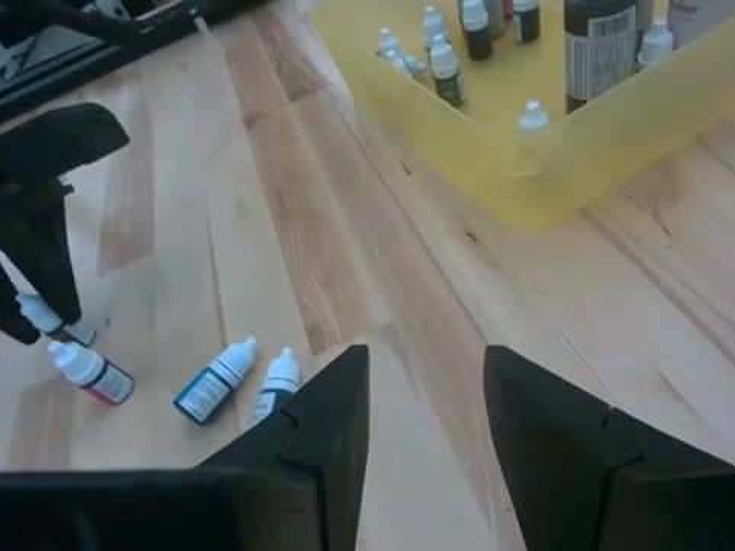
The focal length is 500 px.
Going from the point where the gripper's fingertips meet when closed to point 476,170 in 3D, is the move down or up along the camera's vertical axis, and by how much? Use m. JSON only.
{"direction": "up", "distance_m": 0.073}

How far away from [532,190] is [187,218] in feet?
0.815

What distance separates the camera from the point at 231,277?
1.017ft

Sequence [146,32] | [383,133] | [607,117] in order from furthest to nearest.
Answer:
[146,32]
[383,133]
[607,117]

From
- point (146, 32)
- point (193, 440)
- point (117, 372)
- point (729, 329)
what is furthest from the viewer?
point (146, 32)

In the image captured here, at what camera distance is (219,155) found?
41.3 cm

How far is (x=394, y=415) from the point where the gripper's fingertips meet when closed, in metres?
0.116

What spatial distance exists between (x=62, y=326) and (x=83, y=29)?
48.1 centimetres

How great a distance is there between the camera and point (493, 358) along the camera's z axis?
0.098m

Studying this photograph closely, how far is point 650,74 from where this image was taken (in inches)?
8.31

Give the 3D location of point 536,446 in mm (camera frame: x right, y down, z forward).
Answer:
(26, 27, 77)

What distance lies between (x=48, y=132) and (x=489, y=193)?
0.218m

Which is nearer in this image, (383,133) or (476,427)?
(476,427)

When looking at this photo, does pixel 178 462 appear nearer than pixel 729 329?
No

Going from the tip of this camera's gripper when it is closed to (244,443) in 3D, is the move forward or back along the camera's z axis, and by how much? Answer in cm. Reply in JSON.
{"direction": "back", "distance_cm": 4.3}

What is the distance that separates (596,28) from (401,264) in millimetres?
152

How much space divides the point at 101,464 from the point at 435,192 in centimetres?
23.2

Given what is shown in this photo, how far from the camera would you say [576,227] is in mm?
251

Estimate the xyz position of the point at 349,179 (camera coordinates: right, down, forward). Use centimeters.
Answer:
(-1.2, -6.4, 33.6)

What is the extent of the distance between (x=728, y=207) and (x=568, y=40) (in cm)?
11.6

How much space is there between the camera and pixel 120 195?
0.423 m

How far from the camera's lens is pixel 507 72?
0.358 metres

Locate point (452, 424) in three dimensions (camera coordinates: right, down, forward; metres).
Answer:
(0.035, 0.062, 0.206)

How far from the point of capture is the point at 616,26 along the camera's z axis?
0.240 metres

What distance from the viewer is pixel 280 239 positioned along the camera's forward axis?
31.8cm

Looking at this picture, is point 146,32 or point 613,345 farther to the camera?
point 146,32

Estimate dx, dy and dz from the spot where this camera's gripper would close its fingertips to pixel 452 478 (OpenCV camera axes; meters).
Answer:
(0.020, 0.060, 0.083)
